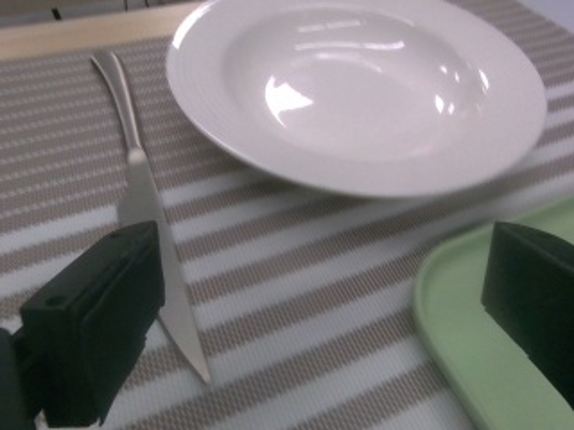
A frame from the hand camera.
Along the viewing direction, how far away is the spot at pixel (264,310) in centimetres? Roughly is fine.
about 16 cm

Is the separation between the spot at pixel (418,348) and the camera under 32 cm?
yes

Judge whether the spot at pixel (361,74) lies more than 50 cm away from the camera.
no

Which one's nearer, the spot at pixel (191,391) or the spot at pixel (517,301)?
the spot at pixel (517,301)

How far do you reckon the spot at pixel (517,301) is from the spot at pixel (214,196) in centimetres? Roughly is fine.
about 14 cm

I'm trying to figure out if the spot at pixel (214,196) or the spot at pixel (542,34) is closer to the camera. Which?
the spot at pixel (214,196)

